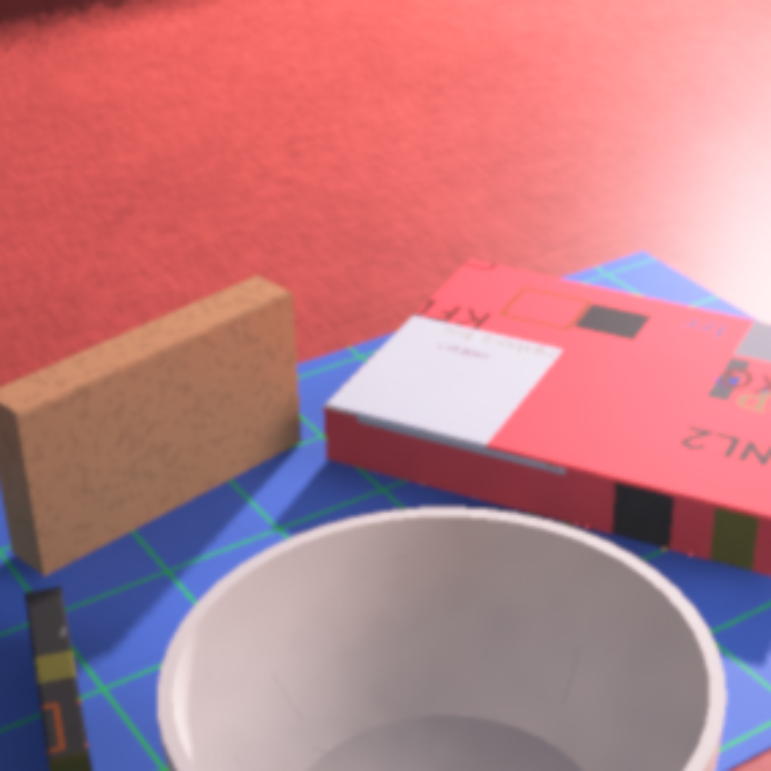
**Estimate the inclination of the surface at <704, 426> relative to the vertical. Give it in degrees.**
90°

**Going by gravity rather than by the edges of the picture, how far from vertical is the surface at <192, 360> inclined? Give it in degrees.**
0°

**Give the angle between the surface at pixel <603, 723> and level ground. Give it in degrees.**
51°

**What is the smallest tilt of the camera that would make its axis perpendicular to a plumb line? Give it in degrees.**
31°

